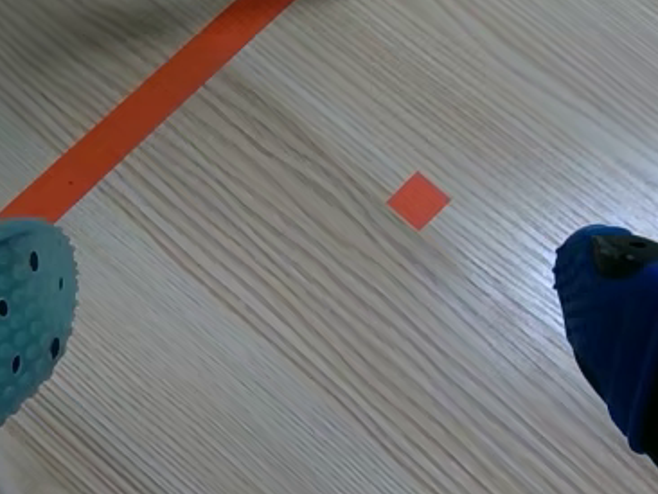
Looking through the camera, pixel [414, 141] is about 0.309 meters away.
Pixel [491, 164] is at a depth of 0.306 meters.
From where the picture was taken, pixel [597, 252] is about 0.102 meters away.
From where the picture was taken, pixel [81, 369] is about 0.282 meters away.
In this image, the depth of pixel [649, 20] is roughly 0.327 meters.
